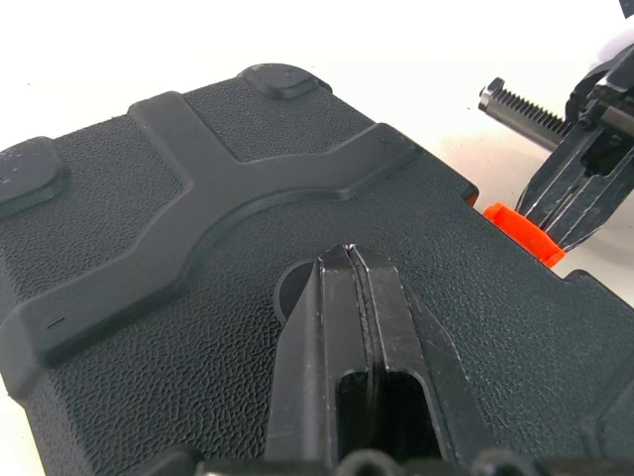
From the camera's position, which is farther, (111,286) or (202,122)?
(202,122)

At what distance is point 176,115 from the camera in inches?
6.23

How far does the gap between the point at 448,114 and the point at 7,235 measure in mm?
236

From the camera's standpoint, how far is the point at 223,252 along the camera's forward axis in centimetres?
11.6

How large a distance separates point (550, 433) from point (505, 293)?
37mm

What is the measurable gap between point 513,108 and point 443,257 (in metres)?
0.10

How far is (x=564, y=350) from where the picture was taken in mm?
108

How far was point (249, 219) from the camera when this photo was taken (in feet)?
0.41

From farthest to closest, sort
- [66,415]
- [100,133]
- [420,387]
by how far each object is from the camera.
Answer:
[100,133] > [66,415] > [420,387]

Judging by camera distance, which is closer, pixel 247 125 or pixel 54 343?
pixel 54 343

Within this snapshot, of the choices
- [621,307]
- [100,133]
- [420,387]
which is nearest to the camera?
[420,387]

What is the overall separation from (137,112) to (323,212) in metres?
0.09

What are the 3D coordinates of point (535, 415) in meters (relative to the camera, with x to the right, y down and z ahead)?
(0.054, 0.043, 0.095)

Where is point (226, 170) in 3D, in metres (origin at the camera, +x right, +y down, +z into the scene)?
(-0.032, -0.024, 0.138)

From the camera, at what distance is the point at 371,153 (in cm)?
14.8

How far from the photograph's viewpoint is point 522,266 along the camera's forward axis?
12.1cm

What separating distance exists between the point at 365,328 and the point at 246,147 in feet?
0.35

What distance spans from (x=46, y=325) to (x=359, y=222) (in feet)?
0.30

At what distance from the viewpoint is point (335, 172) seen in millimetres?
139

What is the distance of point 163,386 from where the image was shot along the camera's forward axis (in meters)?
0.09

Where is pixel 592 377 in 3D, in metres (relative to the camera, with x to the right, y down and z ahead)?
(0.075, 0.037, 0.104)

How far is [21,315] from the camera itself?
0.10m

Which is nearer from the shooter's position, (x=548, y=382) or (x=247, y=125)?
(x=548, y=382)
